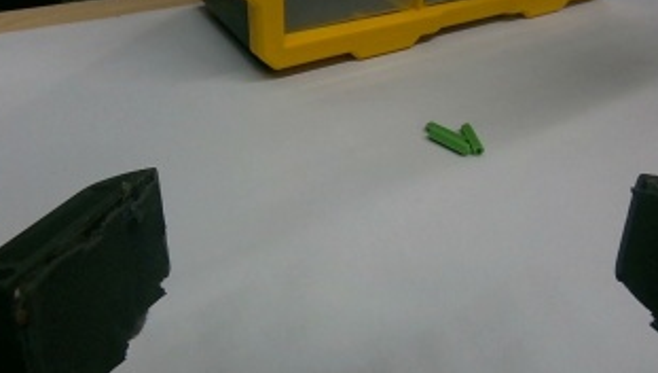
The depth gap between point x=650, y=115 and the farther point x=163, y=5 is 9.4 centimeters.
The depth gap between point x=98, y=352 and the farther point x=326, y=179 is 16.8 centimeters.
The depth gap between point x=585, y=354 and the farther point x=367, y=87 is 13.3 centimeters.
